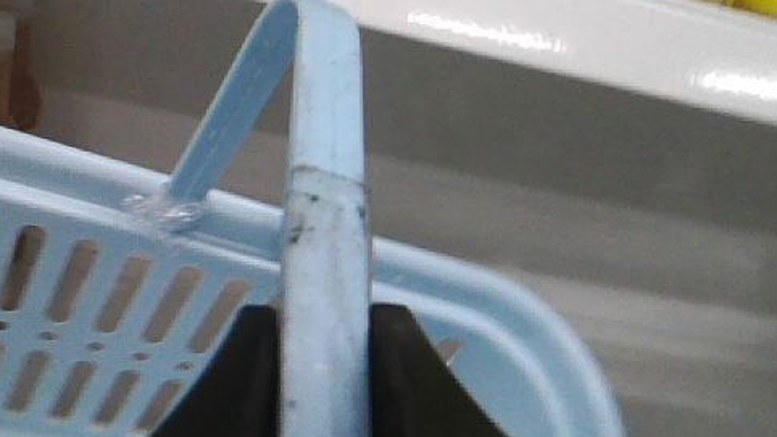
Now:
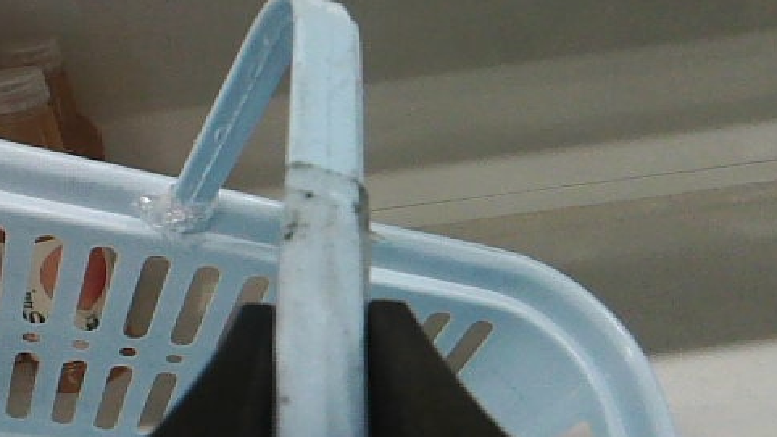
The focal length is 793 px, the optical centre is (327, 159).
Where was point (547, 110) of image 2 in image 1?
[460, 219]
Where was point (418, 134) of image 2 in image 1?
hidden
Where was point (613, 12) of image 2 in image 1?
[547, 152]
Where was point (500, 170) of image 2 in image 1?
hidden
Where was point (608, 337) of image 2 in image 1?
out of view
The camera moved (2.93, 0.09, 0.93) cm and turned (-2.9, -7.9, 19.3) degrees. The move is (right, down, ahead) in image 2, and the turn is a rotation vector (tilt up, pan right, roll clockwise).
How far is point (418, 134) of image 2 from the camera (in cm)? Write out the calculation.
In image 1: hidden, so can't triangulate
Estimated depth ≈ 59.4 cm
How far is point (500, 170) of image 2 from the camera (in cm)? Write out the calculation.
In image 1: hidden, so can't triangulate
Estimated depth ≈ 62.9 cm
